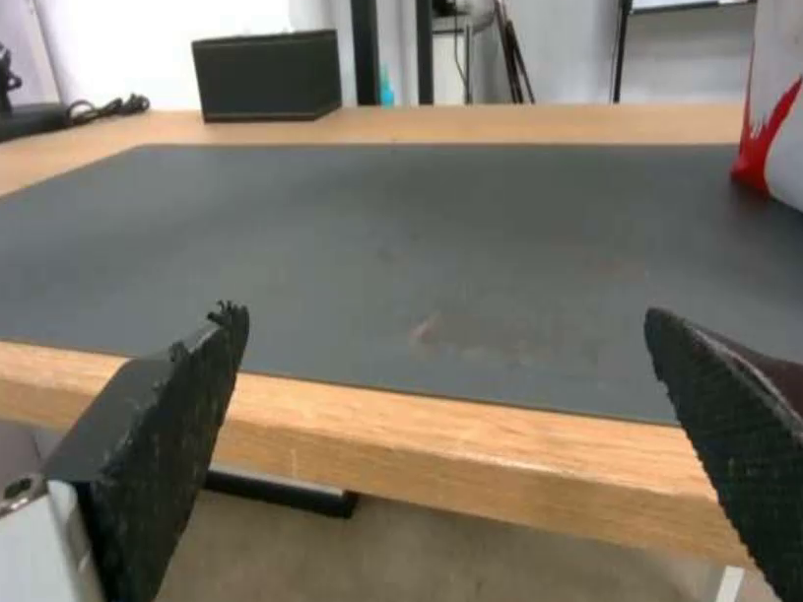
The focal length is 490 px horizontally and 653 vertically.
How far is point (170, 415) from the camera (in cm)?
9.4
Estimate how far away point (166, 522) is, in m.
0.091
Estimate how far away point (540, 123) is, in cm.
65.7
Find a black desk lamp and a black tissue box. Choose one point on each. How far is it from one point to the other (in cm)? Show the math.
Black desk lamp: at (10, 121), depth ≈ 78.0 cm
Black tissue box: at (276, 77), depth ≈ 73.3 cm
Difference in the image plane ≈ 44.9 cm
Depth difference = 78.0 - 73.3 = 4.7 cm
Straight-line distance = √(difference in the image plane² + depth difference²) = √(44.9² + 4.7²) = 45.1 cm
